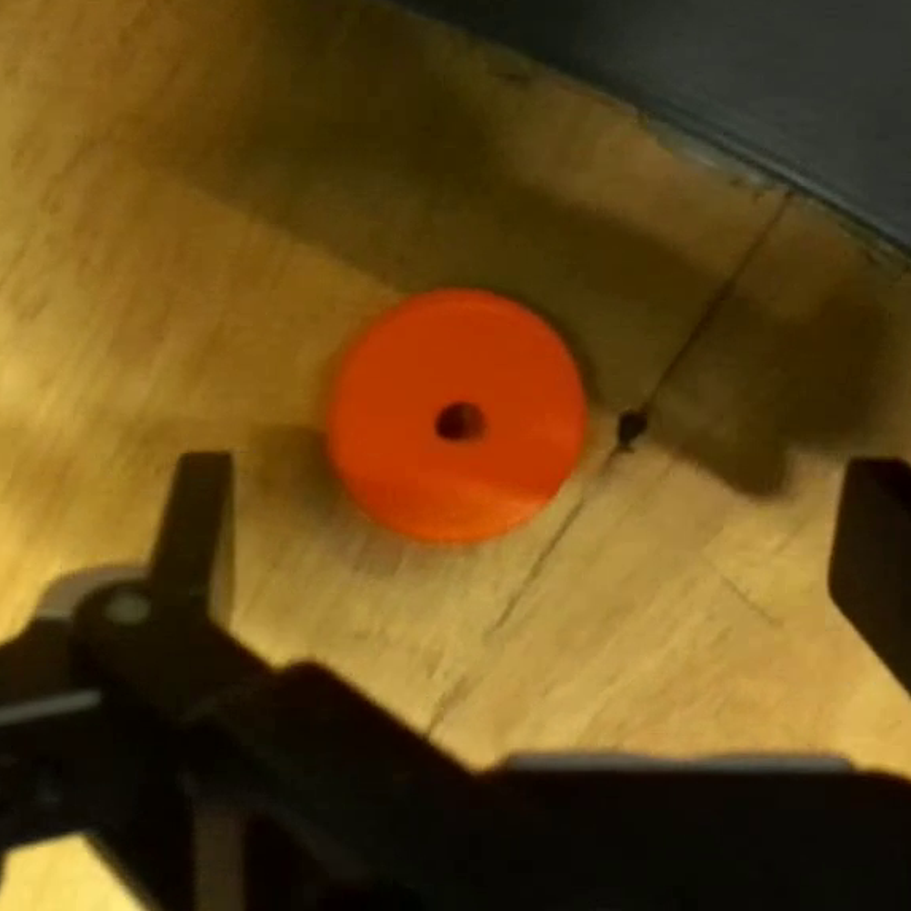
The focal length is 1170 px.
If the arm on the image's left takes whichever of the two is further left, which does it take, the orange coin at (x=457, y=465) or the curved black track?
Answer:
the orange coin
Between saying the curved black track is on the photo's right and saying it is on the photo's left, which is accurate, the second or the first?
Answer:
the first
